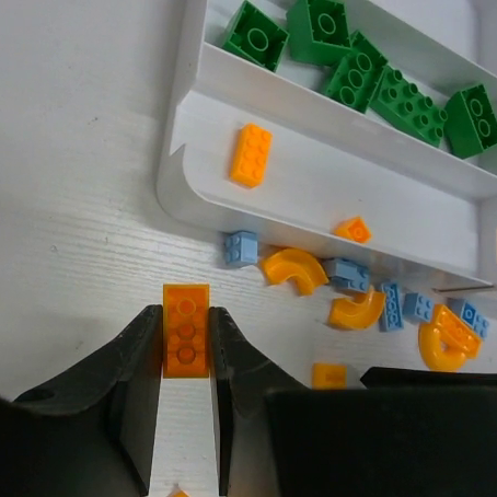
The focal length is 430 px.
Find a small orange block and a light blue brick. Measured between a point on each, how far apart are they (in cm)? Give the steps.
Small orange block: at (254, 139), depth ≈ 23.8 cm
Light blue brick: at (242, 243), depth ≈ 22.3 cm
Offset in the image plane ≈ 5.9 cm
Depth offset = 23.8 − 22.3 = 1.5 cm
Distance = √(offset in the image plane² + depth offset²) = √(5.9² + 1.5²) = 6.1 cm
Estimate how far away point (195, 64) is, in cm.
20.2
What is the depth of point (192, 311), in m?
0.146
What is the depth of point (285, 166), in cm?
25.8
